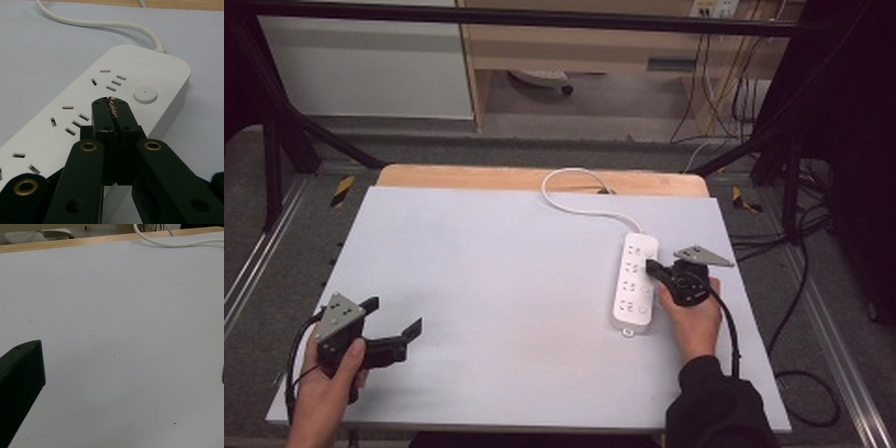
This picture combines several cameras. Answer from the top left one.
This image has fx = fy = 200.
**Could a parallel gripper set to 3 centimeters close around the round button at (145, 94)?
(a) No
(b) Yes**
b

